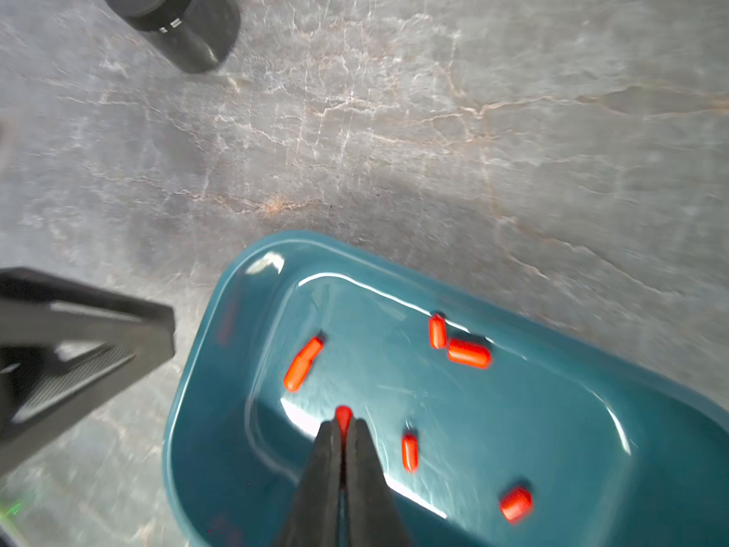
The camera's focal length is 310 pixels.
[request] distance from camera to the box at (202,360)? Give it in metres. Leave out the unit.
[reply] 0.156
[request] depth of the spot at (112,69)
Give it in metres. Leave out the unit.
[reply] 0.251
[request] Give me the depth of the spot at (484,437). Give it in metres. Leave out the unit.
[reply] 0.191
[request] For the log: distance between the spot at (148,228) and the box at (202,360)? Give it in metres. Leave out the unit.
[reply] 0.147
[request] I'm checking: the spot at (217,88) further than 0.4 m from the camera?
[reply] no
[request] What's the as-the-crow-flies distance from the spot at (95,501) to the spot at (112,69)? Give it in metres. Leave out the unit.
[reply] 0.346
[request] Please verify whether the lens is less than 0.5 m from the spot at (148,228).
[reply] yes
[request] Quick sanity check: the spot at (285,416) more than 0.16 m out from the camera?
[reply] yes
